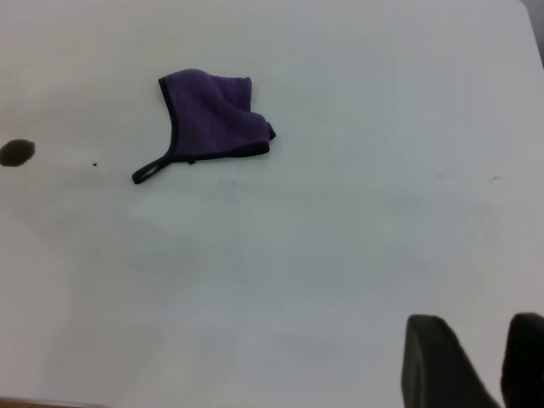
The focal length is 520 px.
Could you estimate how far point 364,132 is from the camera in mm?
594

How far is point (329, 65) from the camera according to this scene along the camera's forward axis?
0.648 metres

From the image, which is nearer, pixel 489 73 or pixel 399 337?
pixel 399 337

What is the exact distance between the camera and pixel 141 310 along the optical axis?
1.566 feet

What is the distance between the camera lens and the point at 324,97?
0.619 metres

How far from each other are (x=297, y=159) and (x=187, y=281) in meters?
0.182

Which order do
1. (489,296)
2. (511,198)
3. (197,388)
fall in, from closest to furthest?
(197,388) → (489,296) → (511,198)

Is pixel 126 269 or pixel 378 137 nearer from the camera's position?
pixel 126 269

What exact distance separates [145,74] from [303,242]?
11.43 inches

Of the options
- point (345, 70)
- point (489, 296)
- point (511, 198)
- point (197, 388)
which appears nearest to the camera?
point (197, 388)

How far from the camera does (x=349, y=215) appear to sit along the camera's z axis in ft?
1.757

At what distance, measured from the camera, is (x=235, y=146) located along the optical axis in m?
0.567

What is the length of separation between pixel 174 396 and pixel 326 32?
47.7 centimetres

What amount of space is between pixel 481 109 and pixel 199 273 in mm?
378

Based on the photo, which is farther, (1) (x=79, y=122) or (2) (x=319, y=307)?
(1) (x=79, y=122)

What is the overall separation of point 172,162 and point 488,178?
1.115 ft

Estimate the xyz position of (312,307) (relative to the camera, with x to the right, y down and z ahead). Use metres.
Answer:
(0.037, 0.096, 0.483)

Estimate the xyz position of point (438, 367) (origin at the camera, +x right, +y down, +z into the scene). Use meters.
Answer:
(0.031, 0.031, 0.098)

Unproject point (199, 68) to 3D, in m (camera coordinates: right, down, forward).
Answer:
(-0.089, -0.165, 0.639)

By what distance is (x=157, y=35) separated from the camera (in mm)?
666

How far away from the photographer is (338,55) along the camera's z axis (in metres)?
0.657

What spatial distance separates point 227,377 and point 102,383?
0.106m

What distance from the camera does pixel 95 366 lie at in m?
0.450
